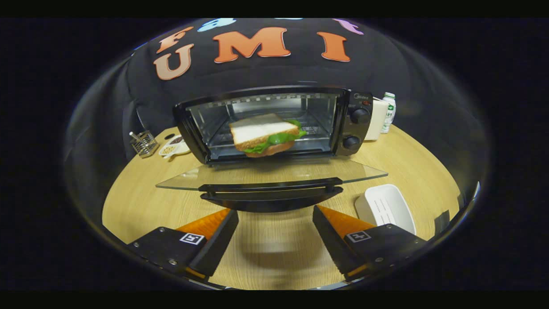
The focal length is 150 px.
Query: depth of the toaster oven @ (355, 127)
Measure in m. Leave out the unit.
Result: 0.248
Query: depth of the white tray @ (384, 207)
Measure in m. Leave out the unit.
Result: 0.195
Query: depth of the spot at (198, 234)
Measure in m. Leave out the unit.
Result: 0.083
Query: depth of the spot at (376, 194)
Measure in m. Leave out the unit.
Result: 0.207
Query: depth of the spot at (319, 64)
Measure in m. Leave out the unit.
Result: 0.596
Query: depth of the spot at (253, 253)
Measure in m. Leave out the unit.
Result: 0.164
